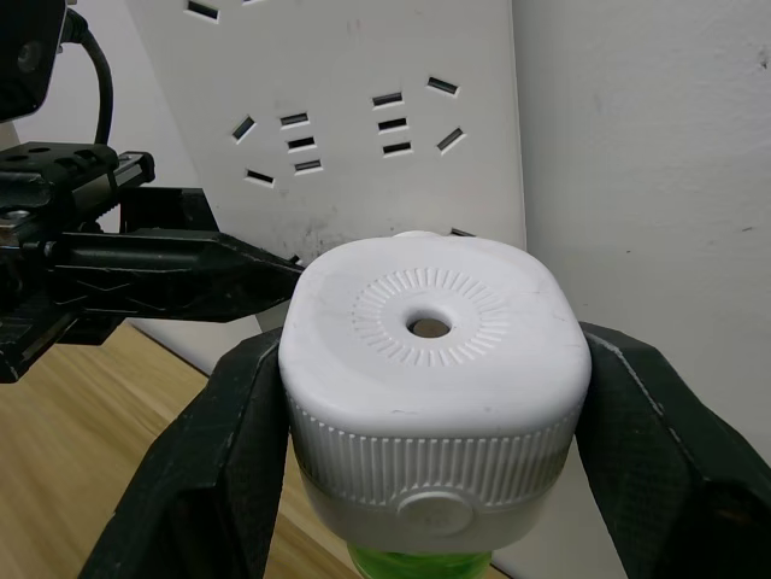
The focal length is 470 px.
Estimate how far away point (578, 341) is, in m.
0.08
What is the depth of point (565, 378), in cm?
7.5
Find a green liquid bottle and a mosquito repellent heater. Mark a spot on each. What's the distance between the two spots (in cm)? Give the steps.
Green liquid bottle: pixel (374, 563), depth ~ 9.3 cm
Mosquito repellent heater: pixel (435, 352), depth ~ 8.0 cm
Offset across the image ~ 4.5 cm
Depth offset = 9.3 - 8.0 = 1.3 cm
Straight-line distance = sqrt(offset across the image**2 + depth offset**2) = sqrt(4.5**2 + 1.3**2) = 4.7 cm
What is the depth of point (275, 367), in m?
0.09
